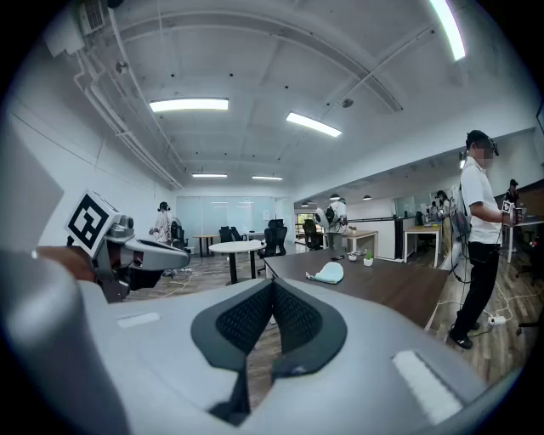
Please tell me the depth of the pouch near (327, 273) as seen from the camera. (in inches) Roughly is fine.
27 in
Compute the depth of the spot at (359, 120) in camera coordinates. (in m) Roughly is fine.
2.33 m
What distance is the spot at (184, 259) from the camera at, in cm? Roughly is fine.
17 cm
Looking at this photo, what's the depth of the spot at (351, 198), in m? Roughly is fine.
5.50 m
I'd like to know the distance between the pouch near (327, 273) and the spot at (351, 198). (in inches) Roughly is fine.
234 in
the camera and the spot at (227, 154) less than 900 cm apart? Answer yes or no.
yes
